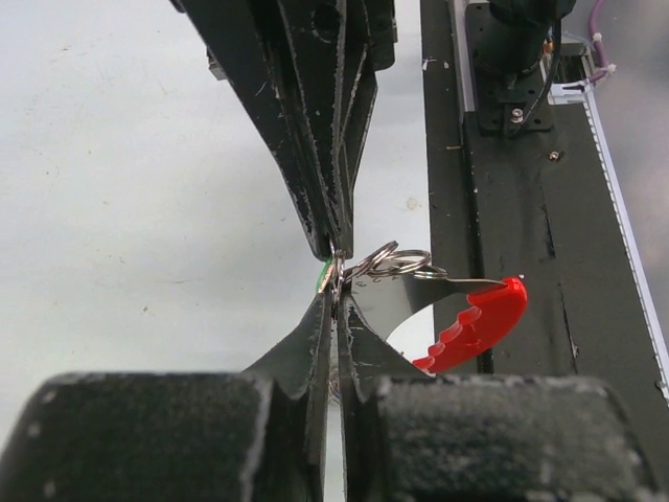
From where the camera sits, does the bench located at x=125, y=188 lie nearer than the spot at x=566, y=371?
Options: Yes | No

No

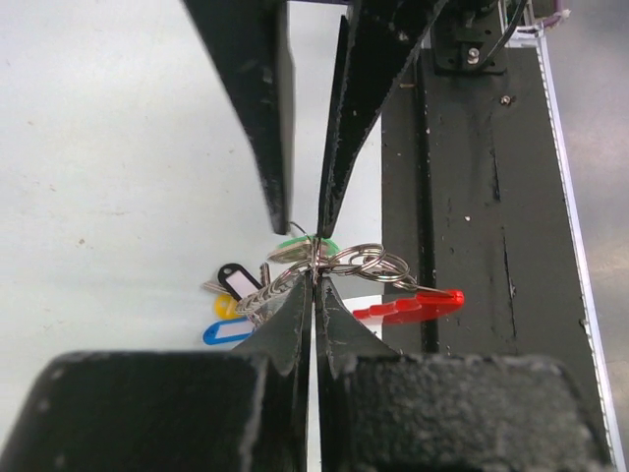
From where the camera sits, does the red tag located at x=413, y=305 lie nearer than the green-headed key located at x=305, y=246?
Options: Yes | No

No

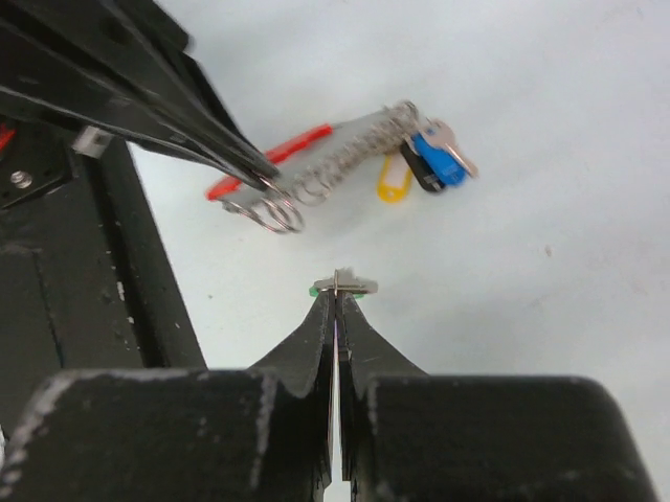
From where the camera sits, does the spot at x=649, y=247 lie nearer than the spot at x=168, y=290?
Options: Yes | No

Yes

